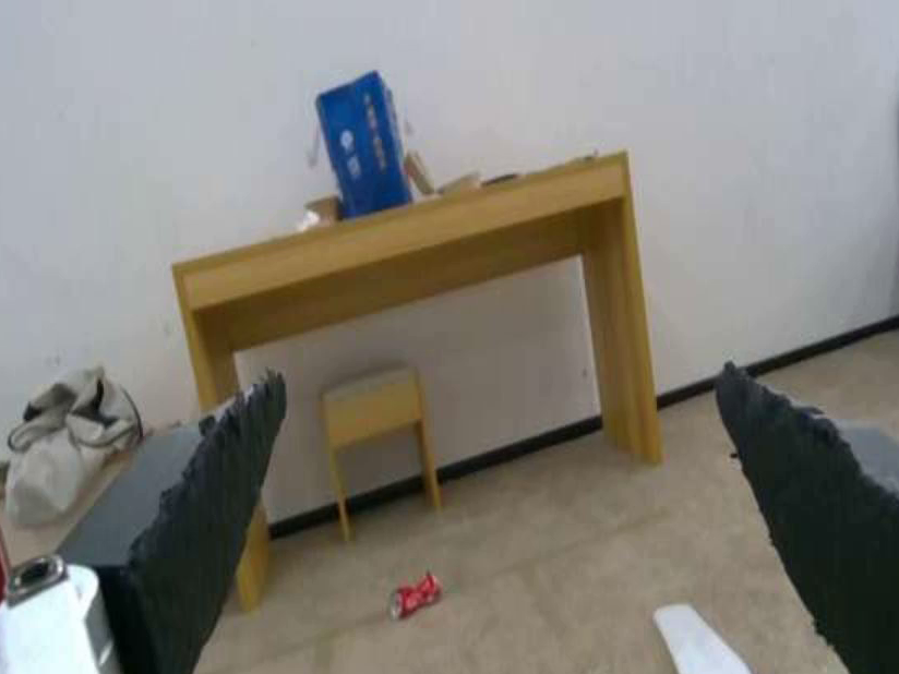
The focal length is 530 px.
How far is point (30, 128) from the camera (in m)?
1.774
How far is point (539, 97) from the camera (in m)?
2.044
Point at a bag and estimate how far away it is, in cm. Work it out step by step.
Position in the image: (84, 418)
Opposite edges: (25, 411), (91, 479)
Size in the image = sqrt((91 - 25)**2 + (479 - 411)**2) = 95 px
Actual size ~ 26.7 cm
Distance from the camera = focal length * actual size / size in the image = 530 * 26.7 / 95 = 149.0 cm
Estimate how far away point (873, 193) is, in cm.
233.5
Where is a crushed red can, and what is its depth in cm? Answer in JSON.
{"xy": [407, 598], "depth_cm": 134.7}
